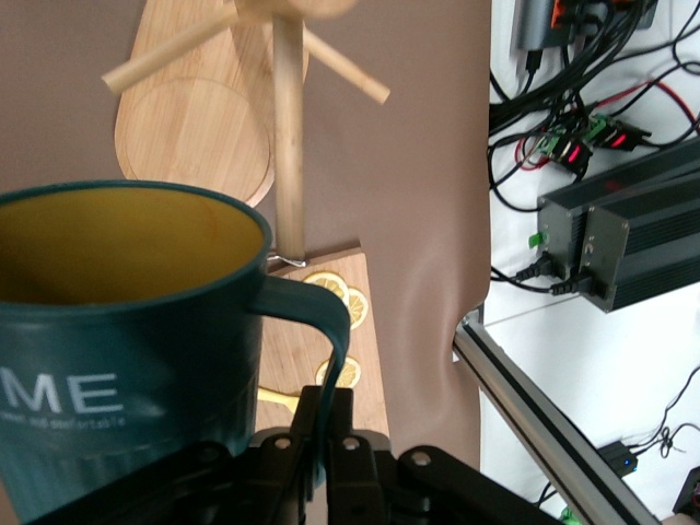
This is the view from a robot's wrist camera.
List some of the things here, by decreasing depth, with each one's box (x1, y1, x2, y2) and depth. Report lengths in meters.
- black power adapter: [598, 441, 638, 478]; 0.874 m
- lemon slice: [316, 357, 361, 388]; 0.533 m
- yellow spoon: [258, 387, 300, 413]; 0.524 m
- wooden serving board: [256, 248, 388, 435]; 0.495 m
- lemon slice: [348, 287, 370, 330]; 0.482 m
- lemon slice: [303, 270, 349, 306]; 0.458 m
- wooden cutting board: [115, 0, 275, 206]; 0.359 m

